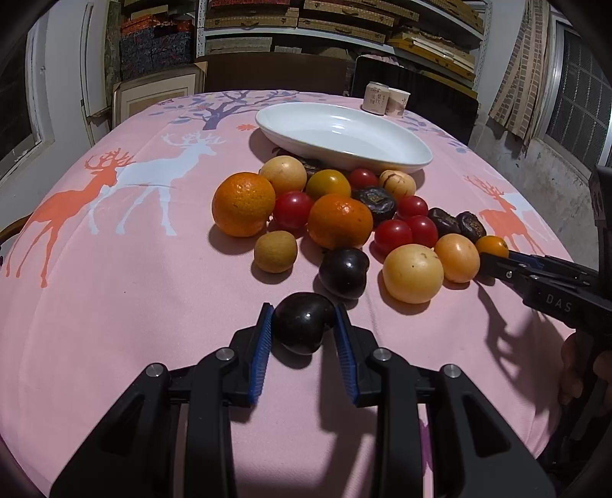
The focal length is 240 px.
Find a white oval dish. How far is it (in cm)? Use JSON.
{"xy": [349, 139], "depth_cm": 32.8}
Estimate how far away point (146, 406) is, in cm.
4.4
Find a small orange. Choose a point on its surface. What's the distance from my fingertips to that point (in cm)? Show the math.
Where the fingertips would meet: at (302, 314), depth ≈ 13.1 cm
Small orange: at (339, 220), depth ≈ 14.7 cm
Ahead = object depth - fingertip depth = 14.7 - 13.1 = 1.6 cm
Right of the fingertips ≈ 2.3 cm
Down from the fingertips ≈ -5.5 cm
Distance = √(ahead² + right² + down²) = √(1.6² + 2.3² + (-5.5)²) = 6.2 cm
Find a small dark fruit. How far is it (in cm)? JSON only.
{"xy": [302, 317], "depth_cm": 10.3}
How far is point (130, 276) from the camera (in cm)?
13.0
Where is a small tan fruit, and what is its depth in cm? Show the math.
Location: (275, 253)
Edge pixels: (254, 252), (297, 252)
Span in pixels = 297 - 254 = 43 px
Real span ≈ 2.6 cm
Depth = focal length · real span / span in pixels = 240 · 2.6 / 43 = 14.5 cm
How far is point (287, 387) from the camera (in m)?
0.10
